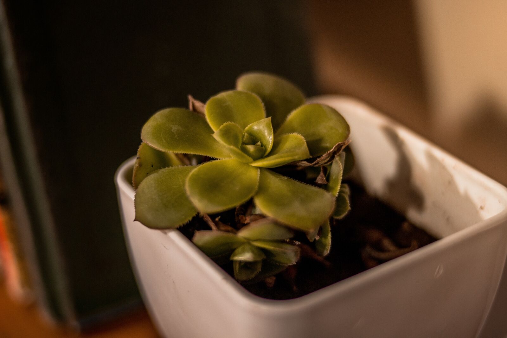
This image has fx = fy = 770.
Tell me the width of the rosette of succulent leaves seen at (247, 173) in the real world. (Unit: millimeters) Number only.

59

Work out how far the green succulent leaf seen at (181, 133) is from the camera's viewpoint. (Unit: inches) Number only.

8.6

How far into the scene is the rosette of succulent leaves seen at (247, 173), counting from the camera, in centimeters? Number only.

20.9

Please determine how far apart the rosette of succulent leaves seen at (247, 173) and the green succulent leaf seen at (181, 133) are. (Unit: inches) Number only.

0.9

